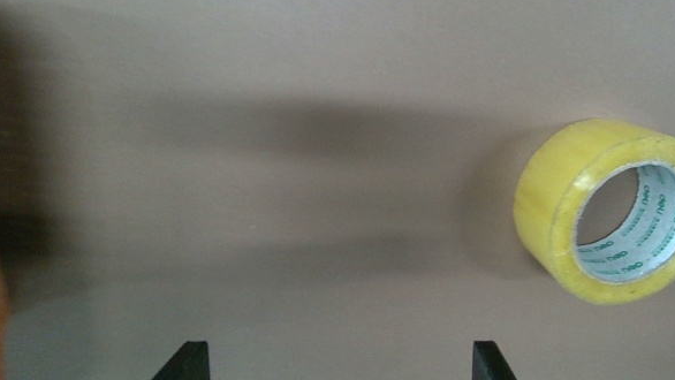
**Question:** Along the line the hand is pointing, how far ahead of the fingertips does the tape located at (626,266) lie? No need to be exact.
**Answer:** around 13cm

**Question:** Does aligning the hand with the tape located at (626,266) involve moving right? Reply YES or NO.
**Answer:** YES

